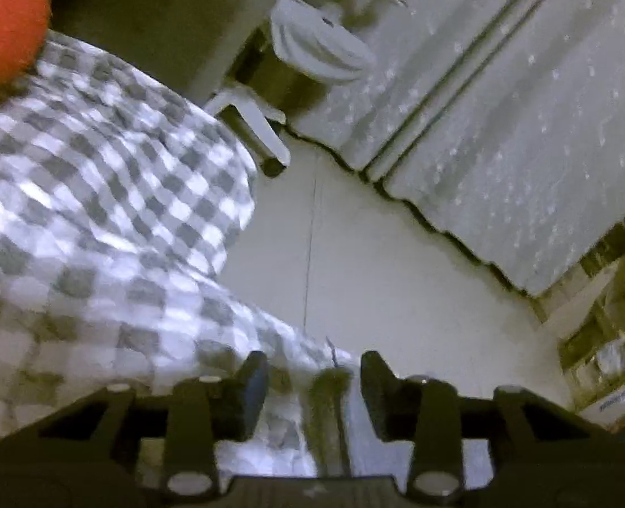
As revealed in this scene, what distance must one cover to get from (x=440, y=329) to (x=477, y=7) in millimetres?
1200

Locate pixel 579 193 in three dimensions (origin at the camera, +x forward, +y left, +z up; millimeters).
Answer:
(1718, -1274, 295)

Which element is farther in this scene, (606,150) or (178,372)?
(606,150)

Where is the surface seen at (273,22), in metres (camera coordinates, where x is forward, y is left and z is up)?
(0.871, 0.090, 0.535)

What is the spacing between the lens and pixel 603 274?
72.89 inches

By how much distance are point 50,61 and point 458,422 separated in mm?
366

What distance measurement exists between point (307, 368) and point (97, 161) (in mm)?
178

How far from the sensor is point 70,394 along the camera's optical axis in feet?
0.403

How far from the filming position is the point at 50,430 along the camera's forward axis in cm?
7.5

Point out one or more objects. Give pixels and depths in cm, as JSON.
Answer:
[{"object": "grey-and-white checked quilt", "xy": [34, 258], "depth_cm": 15.9}]

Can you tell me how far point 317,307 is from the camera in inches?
39.68

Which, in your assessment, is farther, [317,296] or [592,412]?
[592,412]

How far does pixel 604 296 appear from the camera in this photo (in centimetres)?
190.3

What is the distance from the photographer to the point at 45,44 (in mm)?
265

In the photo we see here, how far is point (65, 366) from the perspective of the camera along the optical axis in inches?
5.17

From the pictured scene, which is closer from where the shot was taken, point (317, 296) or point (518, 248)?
point (317, 296)

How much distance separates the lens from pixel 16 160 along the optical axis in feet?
0.586

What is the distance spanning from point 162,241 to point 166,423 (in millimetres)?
214
